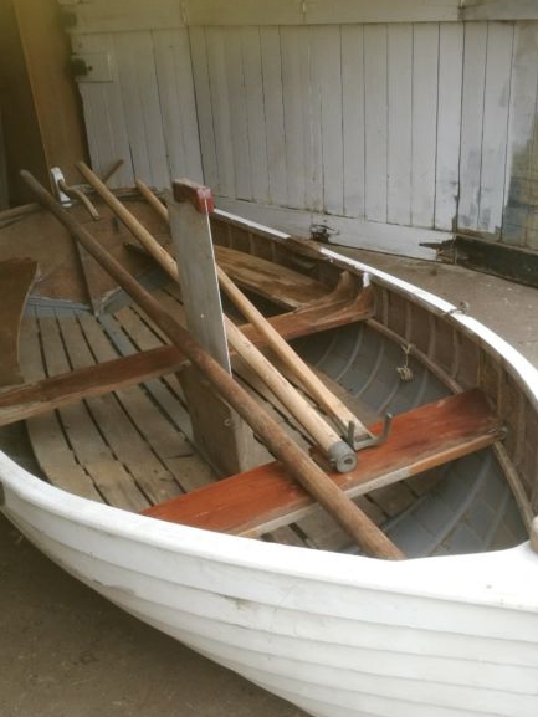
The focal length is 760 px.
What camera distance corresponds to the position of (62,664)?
2.31m

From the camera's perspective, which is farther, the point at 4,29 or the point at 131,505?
the point at 4,29

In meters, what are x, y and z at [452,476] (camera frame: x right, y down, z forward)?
(0.57, 0.37, 2.36)

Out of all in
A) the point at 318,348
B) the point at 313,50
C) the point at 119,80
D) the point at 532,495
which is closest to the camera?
the point at 532,495

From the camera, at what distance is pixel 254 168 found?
5.57 metres

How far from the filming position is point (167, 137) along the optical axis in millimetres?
5905

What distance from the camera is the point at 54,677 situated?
2.27 m

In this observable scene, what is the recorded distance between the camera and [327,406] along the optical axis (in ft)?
7.33

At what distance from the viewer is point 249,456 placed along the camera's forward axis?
2.43 meters

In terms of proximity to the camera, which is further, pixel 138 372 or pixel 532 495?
pixel 138 372

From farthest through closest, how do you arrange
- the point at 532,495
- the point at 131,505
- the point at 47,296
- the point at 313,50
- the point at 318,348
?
the point at 313,50
the point at 47,296
the point at 318,348
the point at 131,505
the point at 532,495

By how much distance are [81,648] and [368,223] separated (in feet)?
11.5

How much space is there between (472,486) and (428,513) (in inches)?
6.8

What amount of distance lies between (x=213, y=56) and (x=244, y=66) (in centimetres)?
29

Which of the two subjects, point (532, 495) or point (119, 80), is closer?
point (532, 495)

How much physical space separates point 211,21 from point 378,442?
4.12m

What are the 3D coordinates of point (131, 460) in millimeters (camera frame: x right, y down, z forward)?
(-485, 359, 2677)

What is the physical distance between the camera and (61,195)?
4.29 m

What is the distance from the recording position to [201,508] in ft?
6.44

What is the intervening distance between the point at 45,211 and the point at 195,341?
81.3 inches

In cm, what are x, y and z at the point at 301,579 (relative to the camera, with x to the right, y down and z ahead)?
(6, 43, 147)

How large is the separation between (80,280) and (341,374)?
5.70 ft

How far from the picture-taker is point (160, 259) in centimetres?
320
